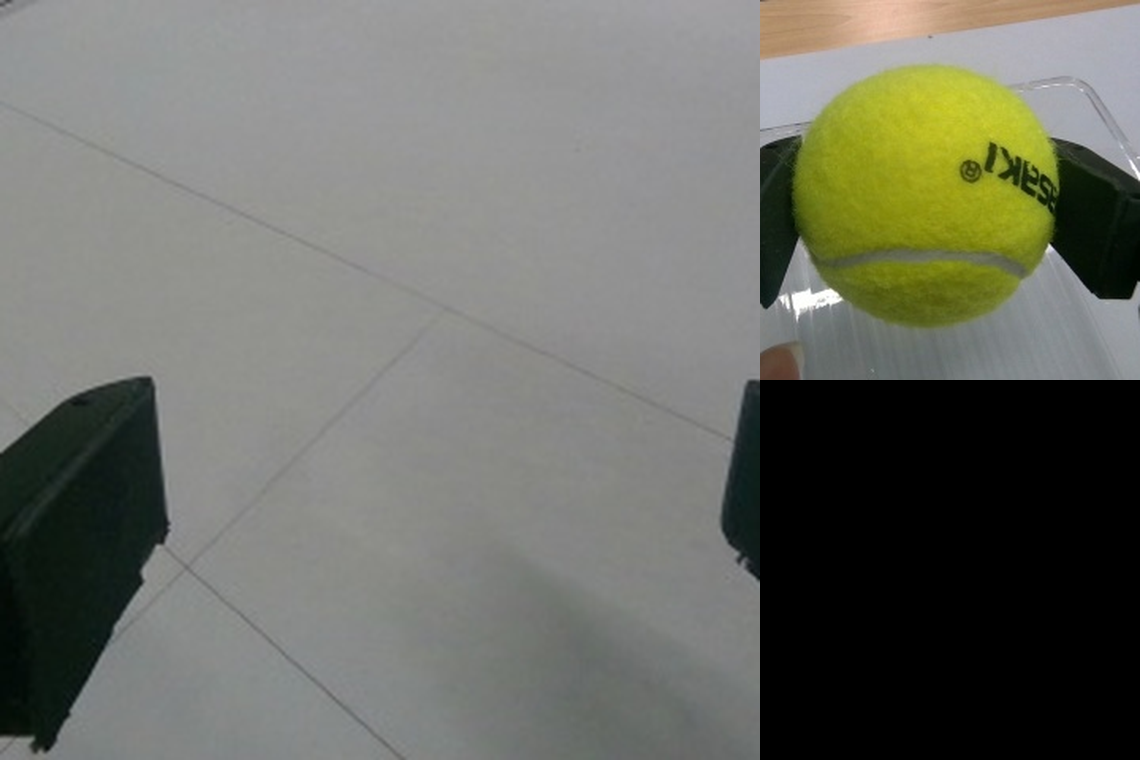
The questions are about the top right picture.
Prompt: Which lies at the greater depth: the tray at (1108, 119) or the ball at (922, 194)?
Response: the tray

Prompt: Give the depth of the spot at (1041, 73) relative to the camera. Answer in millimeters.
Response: around 272 millimeters

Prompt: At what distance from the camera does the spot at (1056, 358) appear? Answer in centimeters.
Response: around 17.9 centimeters

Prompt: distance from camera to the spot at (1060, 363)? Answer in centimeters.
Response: around 17.8 centimeters

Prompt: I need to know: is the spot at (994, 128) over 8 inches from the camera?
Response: no

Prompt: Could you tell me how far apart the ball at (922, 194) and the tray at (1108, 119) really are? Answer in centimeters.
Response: around 22.4 centimeters

